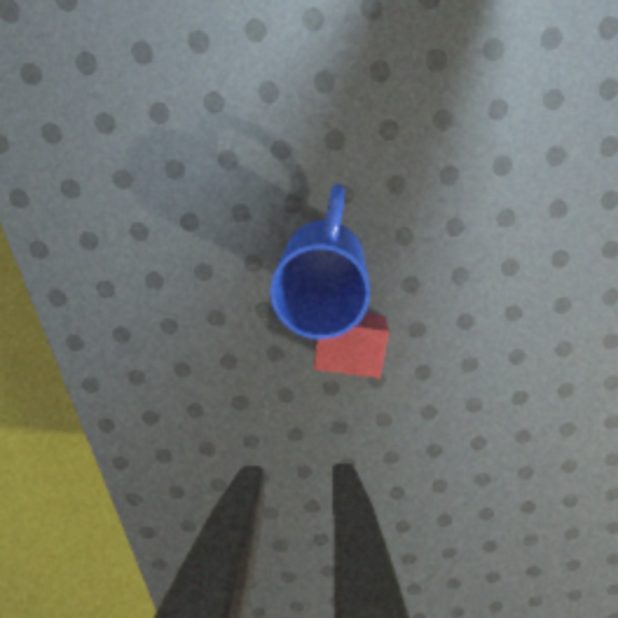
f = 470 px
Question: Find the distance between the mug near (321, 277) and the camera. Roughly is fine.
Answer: 415 mm

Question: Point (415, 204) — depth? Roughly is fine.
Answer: 391 mm

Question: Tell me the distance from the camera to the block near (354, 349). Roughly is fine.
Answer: 403 mm

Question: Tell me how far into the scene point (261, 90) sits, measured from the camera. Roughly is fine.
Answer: 367 mm

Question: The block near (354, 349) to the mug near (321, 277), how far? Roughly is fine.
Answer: 70 mm

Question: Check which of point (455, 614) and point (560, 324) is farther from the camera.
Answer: Point (455, 614)

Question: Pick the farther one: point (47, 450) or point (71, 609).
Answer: Point (71, 609)

